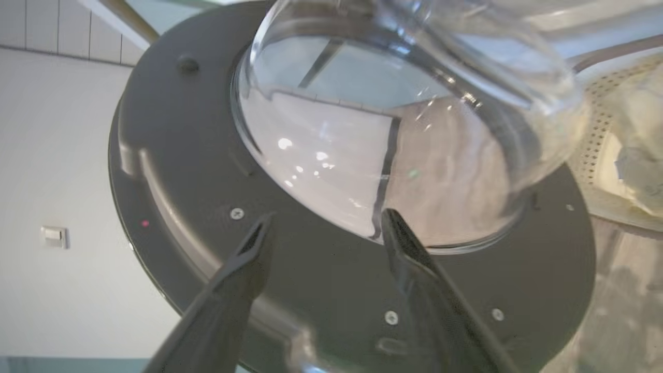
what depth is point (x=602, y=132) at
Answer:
41.3 centimeters.
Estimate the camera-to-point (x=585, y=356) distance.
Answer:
41.6 centimeters.
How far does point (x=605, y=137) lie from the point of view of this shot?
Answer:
41.3 centimeters.
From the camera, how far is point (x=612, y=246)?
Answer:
41.4 centimeters.
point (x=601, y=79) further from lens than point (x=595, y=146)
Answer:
No.
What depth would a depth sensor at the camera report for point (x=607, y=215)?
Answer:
41.2 centimeters.
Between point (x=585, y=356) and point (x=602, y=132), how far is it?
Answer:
39.4 centimeters.
